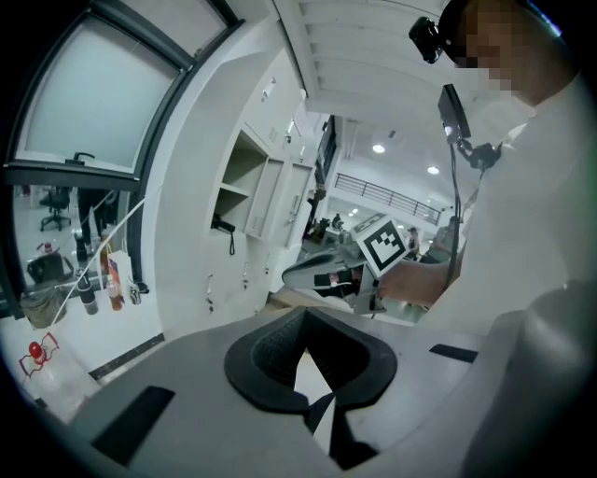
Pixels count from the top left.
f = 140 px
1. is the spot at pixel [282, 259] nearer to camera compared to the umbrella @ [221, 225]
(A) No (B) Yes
A
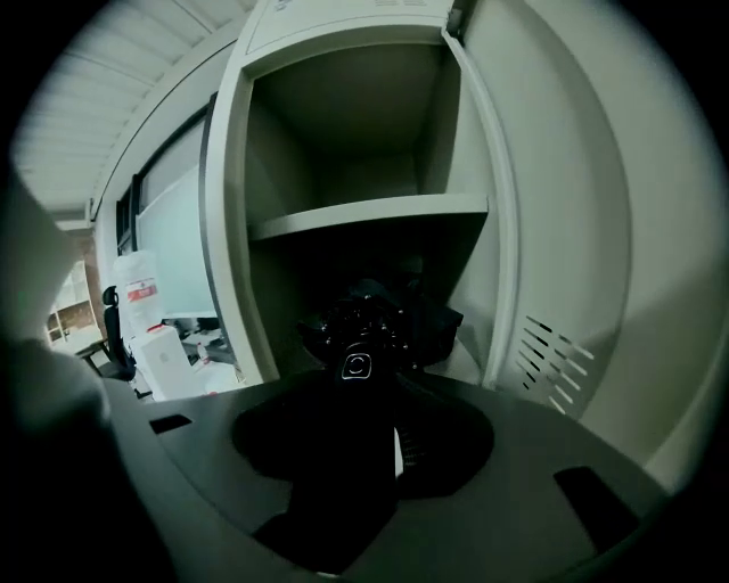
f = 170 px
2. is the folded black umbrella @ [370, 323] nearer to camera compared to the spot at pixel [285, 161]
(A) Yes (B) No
A
